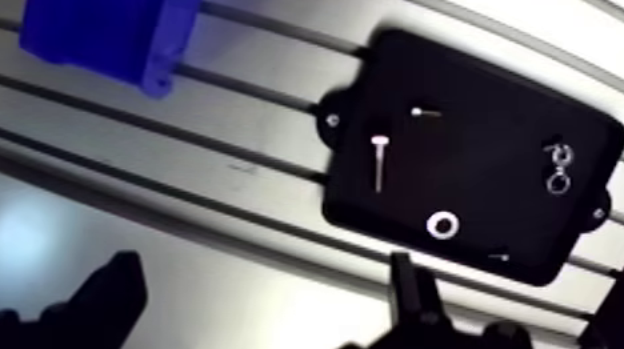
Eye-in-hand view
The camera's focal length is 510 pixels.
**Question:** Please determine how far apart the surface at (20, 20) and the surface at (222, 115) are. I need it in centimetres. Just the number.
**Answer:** 19.8

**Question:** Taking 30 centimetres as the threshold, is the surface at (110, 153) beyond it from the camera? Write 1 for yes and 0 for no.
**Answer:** 1

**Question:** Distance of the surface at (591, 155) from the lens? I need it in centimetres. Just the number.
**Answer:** 34.8

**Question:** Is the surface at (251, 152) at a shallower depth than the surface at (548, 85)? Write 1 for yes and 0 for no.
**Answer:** 0

